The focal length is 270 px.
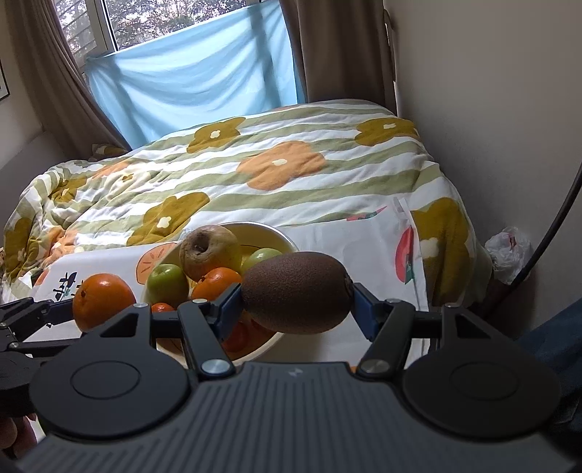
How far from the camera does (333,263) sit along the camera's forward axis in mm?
130

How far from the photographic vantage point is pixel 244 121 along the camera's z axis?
1170mm

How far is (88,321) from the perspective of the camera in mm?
134

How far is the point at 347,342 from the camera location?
0.24m

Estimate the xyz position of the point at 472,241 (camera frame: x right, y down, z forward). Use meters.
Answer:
(0.407, 0.040, 0.522)

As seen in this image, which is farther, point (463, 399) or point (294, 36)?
point (294, 36)

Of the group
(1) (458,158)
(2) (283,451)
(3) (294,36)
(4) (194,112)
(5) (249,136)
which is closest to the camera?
(2) (283,451)

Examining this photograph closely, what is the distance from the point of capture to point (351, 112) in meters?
1.09

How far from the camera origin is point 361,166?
771 mm

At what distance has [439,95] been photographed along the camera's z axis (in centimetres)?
83.8

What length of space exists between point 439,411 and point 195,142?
129.2 centimetres

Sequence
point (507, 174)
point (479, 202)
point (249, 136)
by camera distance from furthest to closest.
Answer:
point (249, 136) → point (479, 202) → point (507, 174)

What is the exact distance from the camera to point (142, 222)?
0.82 meters

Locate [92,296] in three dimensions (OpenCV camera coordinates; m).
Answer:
(-0.133, 0.049, 0.138)

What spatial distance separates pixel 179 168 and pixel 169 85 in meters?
0.75

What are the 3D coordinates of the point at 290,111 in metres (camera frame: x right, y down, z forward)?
(-0.014, -0.503, 1.145)

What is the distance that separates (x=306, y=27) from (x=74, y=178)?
4.829 ft

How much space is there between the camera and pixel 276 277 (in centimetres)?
12.3

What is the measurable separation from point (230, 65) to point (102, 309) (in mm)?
1558

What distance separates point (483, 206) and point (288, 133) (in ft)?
2.50

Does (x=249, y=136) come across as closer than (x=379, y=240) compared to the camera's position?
No

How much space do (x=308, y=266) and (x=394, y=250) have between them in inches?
8.30

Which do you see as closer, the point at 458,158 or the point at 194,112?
the point at 458,158
